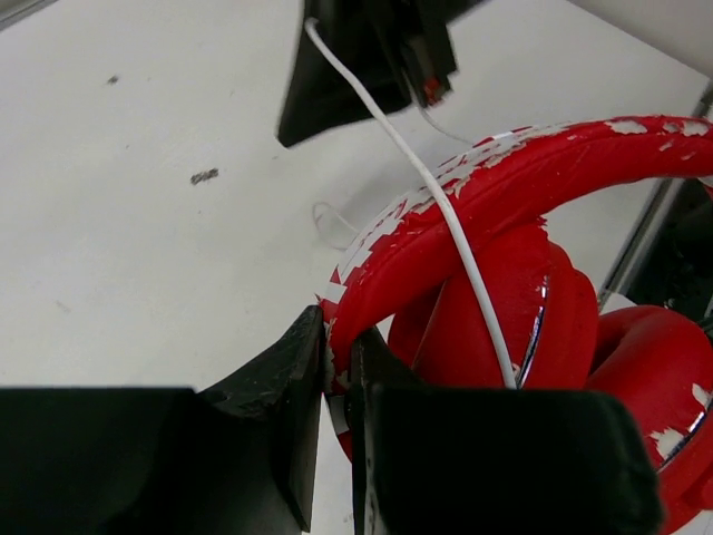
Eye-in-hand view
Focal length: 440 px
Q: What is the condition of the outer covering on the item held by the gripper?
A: The covering is peeling and flaking, exposing whitish patches underneath.
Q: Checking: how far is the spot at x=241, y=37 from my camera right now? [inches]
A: 20.7 inches
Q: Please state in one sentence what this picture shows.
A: The picture shows a pair of worn red headphones held between black gripper fingers above a pale surface.
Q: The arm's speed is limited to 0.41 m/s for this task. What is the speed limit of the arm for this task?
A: The arm's speed limit is 0.41 m/s.
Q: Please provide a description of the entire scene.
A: Two black gripper fingers in the foreground hold a pair of worn red headphones above a pale surface with a few dark marks. A white cable runs across the headphones, and a dark gripper-like device is visible at the top of the view.
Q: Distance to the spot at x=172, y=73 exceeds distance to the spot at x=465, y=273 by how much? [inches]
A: 14.7 inches
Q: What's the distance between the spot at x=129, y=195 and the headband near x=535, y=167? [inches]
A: 16.3 inches
